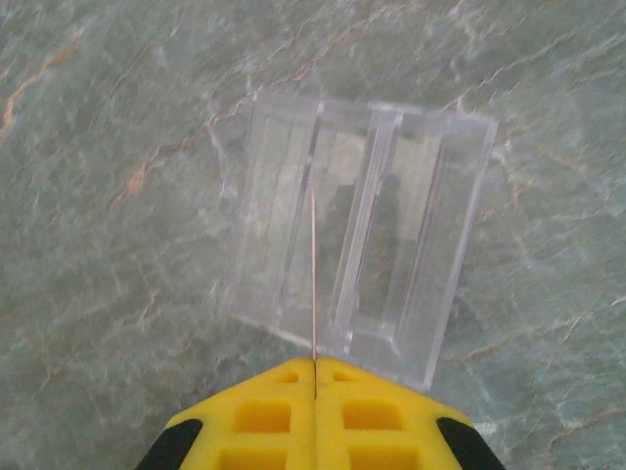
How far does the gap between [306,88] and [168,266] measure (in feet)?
0.449

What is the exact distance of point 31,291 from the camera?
0.883 feet

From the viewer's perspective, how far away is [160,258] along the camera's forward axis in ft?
0.791

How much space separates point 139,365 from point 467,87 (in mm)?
257

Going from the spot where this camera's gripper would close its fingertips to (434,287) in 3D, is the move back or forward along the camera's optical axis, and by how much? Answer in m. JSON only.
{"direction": "forward", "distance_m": 0.107}

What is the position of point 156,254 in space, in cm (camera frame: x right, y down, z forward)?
(-10.2, 1.4, 24.2)

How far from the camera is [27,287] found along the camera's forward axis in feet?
0.884

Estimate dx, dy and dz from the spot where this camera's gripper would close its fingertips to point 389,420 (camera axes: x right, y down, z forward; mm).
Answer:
(13, 0, -22)

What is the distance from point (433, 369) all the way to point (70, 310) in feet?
0.787

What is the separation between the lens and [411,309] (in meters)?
0.204

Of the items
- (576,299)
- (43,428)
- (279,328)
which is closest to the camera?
(576,299)

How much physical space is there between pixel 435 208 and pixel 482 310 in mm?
58

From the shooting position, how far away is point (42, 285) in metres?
0.266

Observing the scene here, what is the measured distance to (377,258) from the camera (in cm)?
20.7

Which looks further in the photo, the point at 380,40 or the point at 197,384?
the point at 197,384

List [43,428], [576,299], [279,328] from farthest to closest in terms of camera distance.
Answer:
[43,428] → [279,328] → [576,299]

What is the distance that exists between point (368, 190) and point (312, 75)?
7.0 cm

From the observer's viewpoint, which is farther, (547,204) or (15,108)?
(15,108)

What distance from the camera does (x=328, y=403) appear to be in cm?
6.8

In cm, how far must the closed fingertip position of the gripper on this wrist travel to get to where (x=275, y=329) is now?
13.5

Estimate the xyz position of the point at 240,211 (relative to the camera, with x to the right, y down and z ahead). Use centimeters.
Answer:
(-4.5, -1.2, 22.6)

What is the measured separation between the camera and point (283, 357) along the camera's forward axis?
224 mm

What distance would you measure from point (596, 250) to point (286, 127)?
0.554ft

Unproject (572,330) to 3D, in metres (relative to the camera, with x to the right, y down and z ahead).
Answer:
(0.125, 0.048, 0.186)

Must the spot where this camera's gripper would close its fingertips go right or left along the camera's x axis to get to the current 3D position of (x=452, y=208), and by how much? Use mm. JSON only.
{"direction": "right", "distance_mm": 69}

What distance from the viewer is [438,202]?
19.7cm
